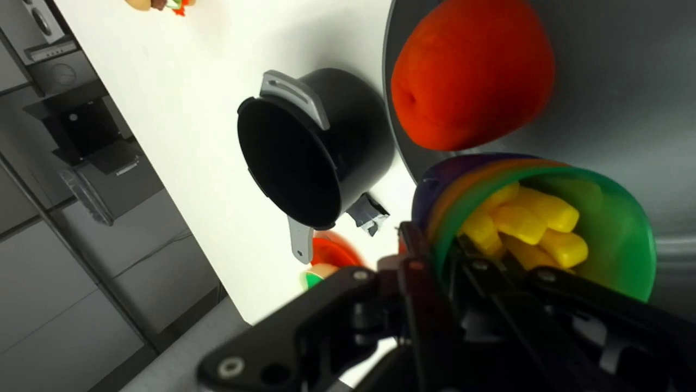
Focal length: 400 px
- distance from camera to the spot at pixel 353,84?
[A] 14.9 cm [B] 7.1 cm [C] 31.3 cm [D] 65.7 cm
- [C]
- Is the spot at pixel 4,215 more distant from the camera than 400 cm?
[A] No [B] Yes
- [A]
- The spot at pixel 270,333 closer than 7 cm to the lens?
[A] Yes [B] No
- [B]
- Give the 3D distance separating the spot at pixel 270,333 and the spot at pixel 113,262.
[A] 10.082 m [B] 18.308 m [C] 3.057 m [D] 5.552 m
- [C]
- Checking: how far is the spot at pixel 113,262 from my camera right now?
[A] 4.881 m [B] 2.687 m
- [B]
